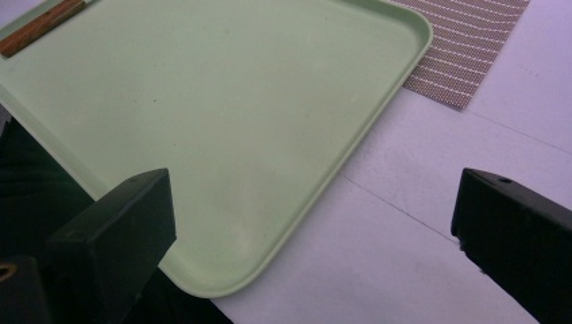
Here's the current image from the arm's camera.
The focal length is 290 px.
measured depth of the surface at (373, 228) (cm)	17.5
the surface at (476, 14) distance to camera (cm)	25.0
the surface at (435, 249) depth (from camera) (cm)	16.5
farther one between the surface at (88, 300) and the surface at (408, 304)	surface at (408, 304)
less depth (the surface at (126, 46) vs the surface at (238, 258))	surface at (238, 258)
